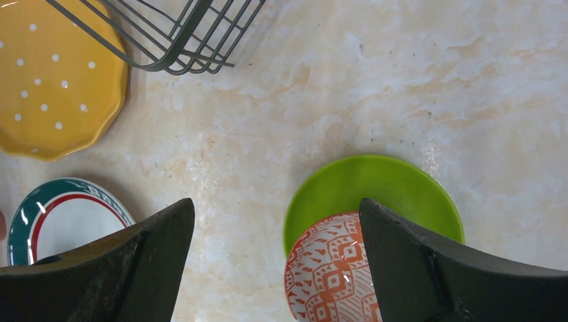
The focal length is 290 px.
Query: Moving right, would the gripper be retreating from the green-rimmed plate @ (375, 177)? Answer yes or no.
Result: No.
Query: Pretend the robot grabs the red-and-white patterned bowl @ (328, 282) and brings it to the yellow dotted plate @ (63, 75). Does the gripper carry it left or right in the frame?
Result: Left.
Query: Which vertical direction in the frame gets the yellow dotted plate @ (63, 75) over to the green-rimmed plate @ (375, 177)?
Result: Down.
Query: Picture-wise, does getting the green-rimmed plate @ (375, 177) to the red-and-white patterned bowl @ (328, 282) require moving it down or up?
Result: Down.
